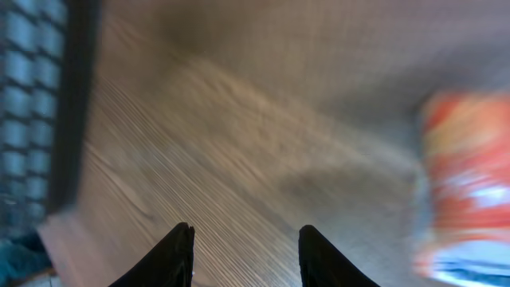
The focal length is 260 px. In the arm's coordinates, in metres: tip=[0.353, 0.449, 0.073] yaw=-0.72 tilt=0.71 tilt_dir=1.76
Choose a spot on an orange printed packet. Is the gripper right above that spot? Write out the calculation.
Orange printed packet: at (463, 248)
Where the gripper would land: (325, 197)
Error right in the image ≈ 0.068 m
Error up in the image ≈ -0.015 m
Image right, in the arm's axes = (cos(yaw), sin(yaw)) = (cos(-0.72), sin(-0.72)) = (0.752, -0.659)
Image up, in the arm's axes = (-sin(yaw), cos(yaw)) = (0.659, 0.752)
Move = error right * image right + error up * image up = 0.068 * (0.752, -0.659) + (-0.015) * (0.659, 0.752) = (0.041, -0.056) m
Goal = tip + move = (0.353, 0.449) + (0.041, -0.056) = (0.394, 0.393) m
Length of the move = sqrt(0.041^2 + (-0.056)^2) = 0.069 m
Lined up (within 0.02 m)? 0.069 >= 0.02, so no
